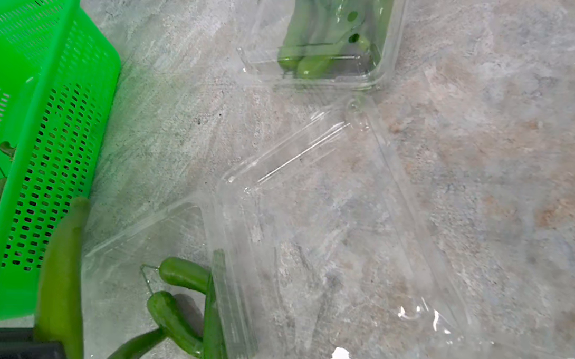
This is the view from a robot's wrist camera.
Estimate the camera's range to the spot at pixel (395, 142). (Unit: m) Digits only.
0.270
Compare the depth of the spot at pixel (287, 34) and the spot at pixel (518, 30). Which is farther?
spot at pixel (287, 34)
In terms of distance from the camera, by what margin does the spot at pixel (232, 88) exceed the spot at pixel (549, 10), in m? Digits only.
0.100
the spot at pixel (548, 18) further than 0.48 m from cam
Return a boolean.
False
Checking: how far is the spot at pixel (365, 188) from my camera right now, in m? Digits only.
0.267
